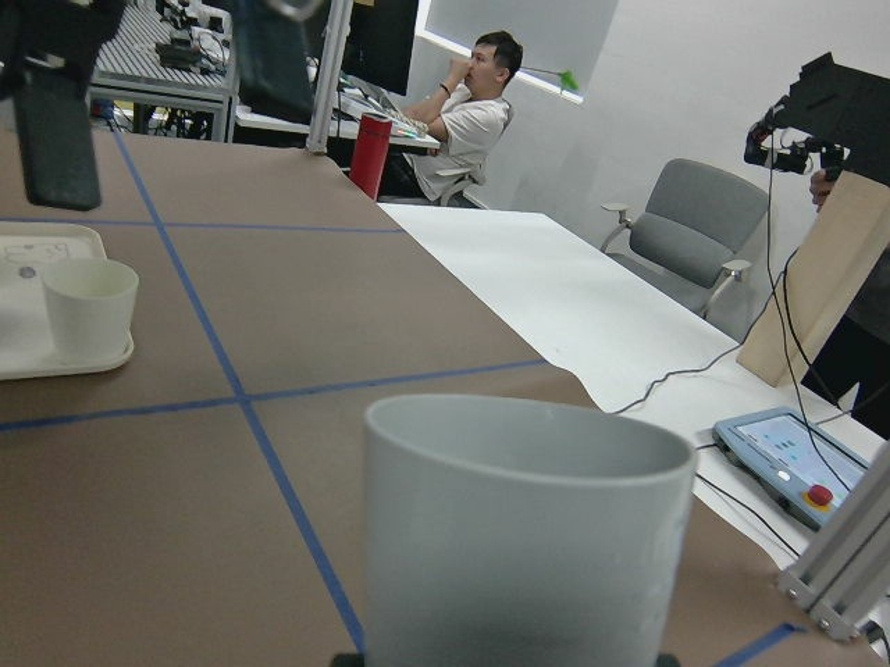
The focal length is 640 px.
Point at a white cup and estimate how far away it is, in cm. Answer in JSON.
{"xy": [526, 520], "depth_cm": 11.2}
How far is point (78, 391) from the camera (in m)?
0.566
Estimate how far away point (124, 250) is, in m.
0.802
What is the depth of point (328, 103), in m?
1.329
